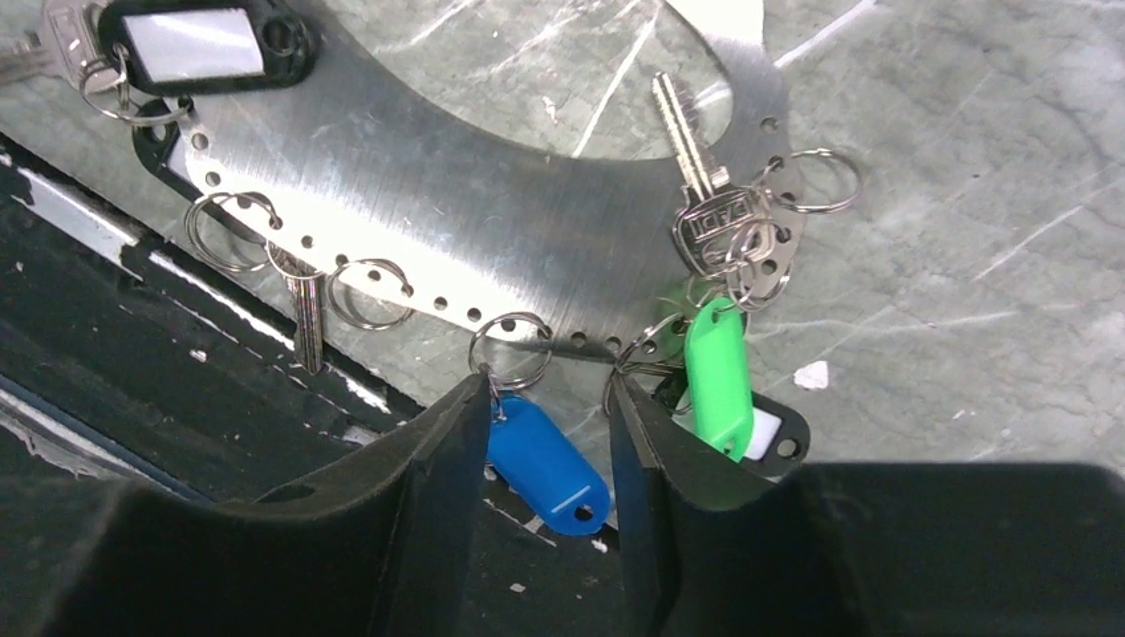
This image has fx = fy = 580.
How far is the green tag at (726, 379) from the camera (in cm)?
15.2
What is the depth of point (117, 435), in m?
0.171
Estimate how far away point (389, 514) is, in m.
0.069
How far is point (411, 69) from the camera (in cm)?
14.7
